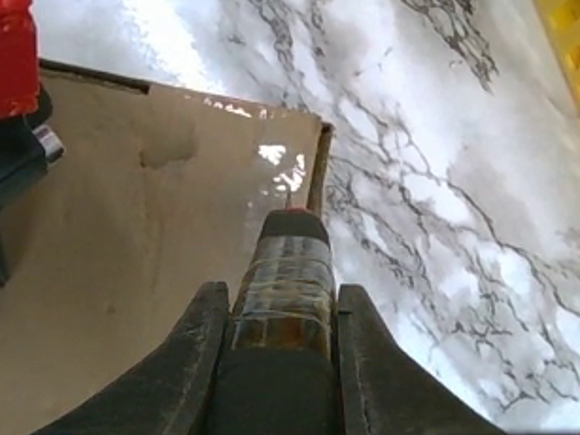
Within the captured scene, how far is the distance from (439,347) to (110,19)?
0.655 ft

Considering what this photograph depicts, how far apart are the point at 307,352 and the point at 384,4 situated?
0.806ft

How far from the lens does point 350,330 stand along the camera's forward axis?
0.405 feet

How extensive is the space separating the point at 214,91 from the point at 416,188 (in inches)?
3.83

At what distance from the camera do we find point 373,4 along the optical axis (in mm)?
328

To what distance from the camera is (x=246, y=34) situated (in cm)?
32.3

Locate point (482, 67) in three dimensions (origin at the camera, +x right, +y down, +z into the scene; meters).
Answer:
(0.087, -0.068, 0.330)

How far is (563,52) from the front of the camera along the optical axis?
31.6 centimetres

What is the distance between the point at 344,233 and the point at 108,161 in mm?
111

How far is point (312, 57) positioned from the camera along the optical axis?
0.324m

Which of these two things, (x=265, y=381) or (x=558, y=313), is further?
(x=558, y=313)

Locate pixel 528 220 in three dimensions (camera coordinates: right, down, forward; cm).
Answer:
(10.7, 0.1, 32.8)

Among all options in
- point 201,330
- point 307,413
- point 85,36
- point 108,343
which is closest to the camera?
point 307,413

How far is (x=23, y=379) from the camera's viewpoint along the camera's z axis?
0.813 feet

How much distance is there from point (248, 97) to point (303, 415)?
9.19 inches

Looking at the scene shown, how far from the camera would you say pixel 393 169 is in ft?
1.064

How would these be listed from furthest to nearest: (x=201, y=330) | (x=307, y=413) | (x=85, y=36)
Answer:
(x=85, y=36) → (x=201, y=330) → (x=307, y=413)

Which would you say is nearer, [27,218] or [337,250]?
[27,218]

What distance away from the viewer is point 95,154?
254mm

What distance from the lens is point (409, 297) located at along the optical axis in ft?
1.055

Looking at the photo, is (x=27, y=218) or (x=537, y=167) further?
(x=537, y=167)

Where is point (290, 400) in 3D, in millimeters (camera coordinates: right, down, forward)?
(0, 26, 105)

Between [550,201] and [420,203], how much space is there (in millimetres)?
60
